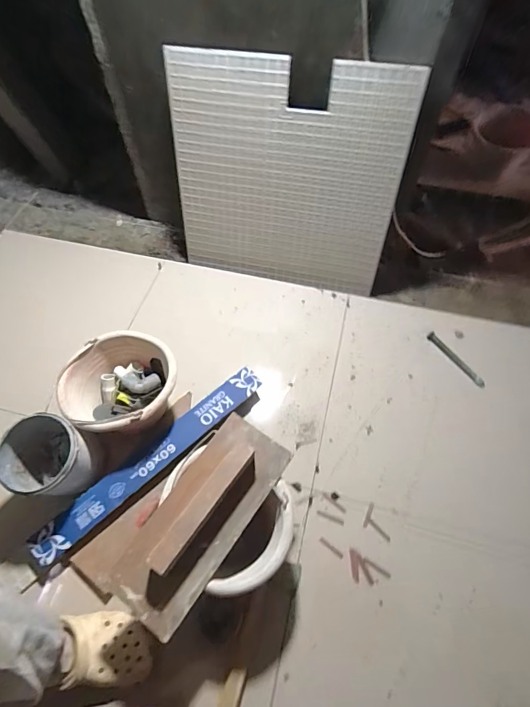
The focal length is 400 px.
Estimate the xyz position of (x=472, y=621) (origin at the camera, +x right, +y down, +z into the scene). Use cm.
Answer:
(39.8, 51.4, 75.9)

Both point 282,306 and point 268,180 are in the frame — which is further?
point 282,306

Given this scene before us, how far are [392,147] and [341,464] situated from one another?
0.740 metres

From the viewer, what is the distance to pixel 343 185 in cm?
100.2

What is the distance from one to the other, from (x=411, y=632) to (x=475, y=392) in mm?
560

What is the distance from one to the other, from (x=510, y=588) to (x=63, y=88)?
5.987 ft

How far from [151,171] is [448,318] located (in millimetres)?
965

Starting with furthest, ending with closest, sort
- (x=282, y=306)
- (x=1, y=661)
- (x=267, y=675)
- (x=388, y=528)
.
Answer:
(x=282, y=306), (x=388, y=528), (x=267, y=675), (x=1, y=661)

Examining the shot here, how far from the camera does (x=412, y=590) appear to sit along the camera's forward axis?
2.579 ft

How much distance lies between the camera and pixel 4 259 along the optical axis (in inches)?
50.84

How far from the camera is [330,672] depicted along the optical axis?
0.740 m

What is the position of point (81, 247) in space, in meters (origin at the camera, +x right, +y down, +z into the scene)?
(-0.602, -0.348, 1.297)

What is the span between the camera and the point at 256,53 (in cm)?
91.4

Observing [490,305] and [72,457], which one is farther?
[490,305]

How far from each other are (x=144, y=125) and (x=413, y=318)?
907 mm

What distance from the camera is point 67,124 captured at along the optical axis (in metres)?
1.403

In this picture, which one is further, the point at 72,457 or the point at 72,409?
the point at 72,409

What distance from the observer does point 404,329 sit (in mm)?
1110

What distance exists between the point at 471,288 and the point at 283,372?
2.048 ft

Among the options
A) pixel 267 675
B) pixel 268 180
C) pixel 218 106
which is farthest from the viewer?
pixel 268 180

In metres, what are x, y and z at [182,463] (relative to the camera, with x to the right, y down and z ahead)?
(-0.164, 0.219, 0.785)

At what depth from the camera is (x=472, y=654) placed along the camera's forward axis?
734 mm

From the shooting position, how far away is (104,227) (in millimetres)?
1394
